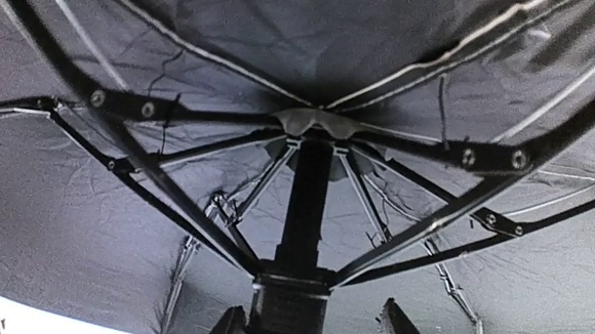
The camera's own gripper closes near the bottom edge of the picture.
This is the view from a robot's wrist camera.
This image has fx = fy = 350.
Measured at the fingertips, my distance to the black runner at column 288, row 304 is 0.9 centimeters.
